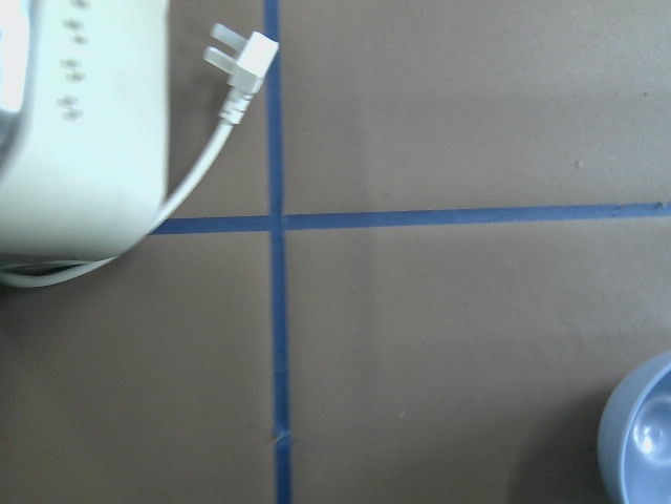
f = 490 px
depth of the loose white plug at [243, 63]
~28.6 centimeters
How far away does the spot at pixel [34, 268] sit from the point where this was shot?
~29.0 centimeters
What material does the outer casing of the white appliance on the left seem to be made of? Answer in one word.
Plastic
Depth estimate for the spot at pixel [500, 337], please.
~32.4 centimeters
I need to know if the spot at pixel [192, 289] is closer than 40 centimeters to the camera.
yep
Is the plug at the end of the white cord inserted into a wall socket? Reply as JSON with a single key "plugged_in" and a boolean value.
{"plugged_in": false}
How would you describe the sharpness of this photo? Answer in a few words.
Somewhat soft and blurry
